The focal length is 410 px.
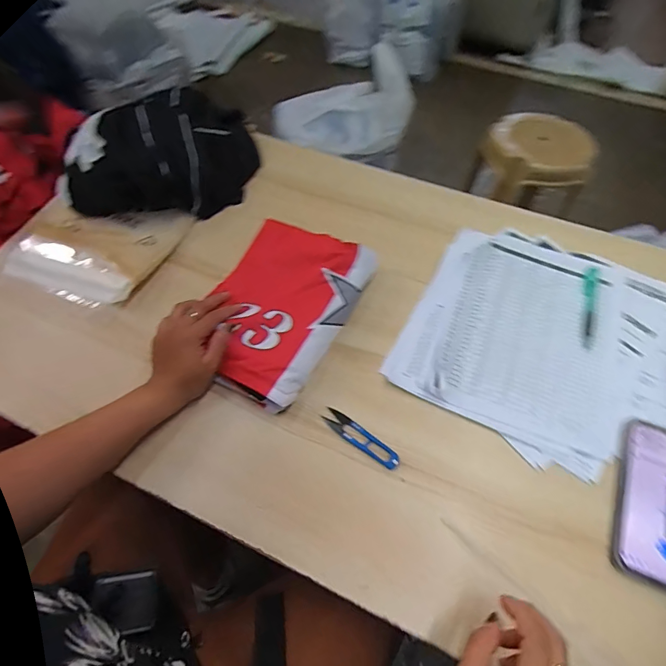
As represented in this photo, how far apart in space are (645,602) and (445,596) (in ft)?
0.603

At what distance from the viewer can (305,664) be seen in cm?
43.8

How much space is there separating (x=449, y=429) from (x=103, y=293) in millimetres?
509

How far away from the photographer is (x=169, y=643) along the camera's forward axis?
14.34 inches

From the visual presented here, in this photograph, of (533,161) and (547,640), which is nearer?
(547,640)

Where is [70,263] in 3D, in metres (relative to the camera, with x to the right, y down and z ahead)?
(-0.396, -0.105, 0.626)

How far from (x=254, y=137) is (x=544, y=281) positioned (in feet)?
1.741

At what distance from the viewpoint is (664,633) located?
0.372m

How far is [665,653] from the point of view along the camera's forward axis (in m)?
0.363

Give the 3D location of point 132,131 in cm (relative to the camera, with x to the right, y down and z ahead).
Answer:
(-28.8, -29.0, 59.7)

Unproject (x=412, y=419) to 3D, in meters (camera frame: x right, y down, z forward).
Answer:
(0.093, 0.102, 0.488)

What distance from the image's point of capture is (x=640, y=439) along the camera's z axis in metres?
0.462

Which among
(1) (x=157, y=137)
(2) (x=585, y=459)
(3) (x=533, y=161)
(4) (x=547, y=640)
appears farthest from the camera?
(3) (x=533, y=161)

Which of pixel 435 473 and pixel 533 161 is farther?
pixel 533 161

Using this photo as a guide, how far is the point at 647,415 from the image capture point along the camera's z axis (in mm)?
480

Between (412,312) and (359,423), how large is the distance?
0.559 feet

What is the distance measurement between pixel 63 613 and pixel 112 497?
1.039 feet

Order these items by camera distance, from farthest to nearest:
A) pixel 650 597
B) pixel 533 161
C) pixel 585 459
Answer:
pixel 533 161
pixel 585 459
pixel 650 597

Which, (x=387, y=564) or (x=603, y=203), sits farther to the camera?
(x=603, y=203)

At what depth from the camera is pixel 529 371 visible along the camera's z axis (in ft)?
1.689

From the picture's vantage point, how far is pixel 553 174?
4.067 feet

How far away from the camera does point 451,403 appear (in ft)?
1.608

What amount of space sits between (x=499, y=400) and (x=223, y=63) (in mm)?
2522
